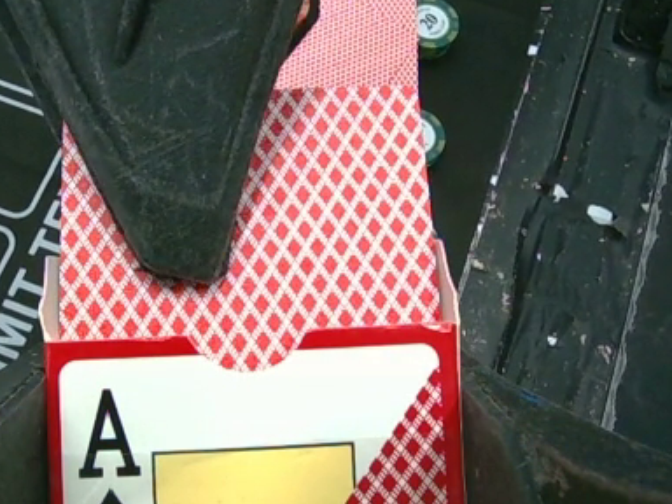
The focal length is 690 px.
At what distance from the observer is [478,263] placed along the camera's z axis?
434 millimetres

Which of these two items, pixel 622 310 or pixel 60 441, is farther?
pixel 622 310

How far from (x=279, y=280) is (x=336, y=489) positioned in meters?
0.033

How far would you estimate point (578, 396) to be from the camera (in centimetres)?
41.3

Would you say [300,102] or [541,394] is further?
[541,394]

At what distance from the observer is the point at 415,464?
0.348 ft

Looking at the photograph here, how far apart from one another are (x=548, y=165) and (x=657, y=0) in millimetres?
157

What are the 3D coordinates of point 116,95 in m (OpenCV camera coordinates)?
(-0.033, -0.023, 0.099)

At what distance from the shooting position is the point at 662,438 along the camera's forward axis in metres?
0.411

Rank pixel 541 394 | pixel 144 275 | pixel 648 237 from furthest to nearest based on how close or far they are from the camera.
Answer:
1. pixel 648 237
2. pixel 541 394
3. pixel 144 275

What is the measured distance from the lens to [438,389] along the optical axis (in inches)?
4.26

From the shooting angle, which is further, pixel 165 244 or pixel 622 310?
pixel 622 310

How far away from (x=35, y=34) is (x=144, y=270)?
0.128 feet

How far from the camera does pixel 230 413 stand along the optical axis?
0.339 feet

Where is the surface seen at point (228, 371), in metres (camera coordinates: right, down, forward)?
(-0.017, 0.018, 0.105)

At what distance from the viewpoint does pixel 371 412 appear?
0.106m

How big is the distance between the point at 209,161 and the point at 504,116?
391 millimetres

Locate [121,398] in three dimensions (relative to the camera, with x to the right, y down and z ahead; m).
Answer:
(-0.033, 0.022, 0.102)

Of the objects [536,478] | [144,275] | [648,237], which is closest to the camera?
[536,478]

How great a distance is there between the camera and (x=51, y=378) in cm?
10.2

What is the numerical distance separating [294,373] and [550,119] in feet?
1.341

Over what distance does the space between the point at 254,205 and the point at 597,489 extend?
2.61 inches

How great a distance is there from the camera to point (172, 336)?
10.5cm
